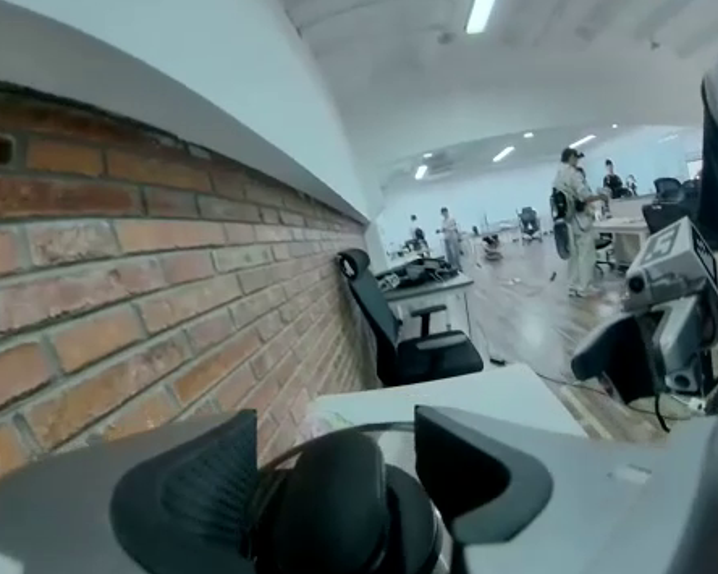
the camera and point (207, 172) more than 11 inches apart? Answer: Yep.
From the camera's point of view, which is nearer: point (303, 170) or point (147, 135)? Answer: point (147, 135)
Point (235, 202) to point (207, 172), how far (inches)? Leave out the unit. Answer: 3.9
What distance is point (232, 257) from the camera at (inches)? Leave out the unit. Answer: 18.6
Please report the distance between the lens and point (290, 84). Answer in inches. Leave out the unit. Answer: 28.4
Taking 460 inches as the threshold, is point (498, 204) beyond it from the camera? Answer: Nope.
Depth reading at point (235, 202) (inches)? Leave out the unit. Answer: 20.4
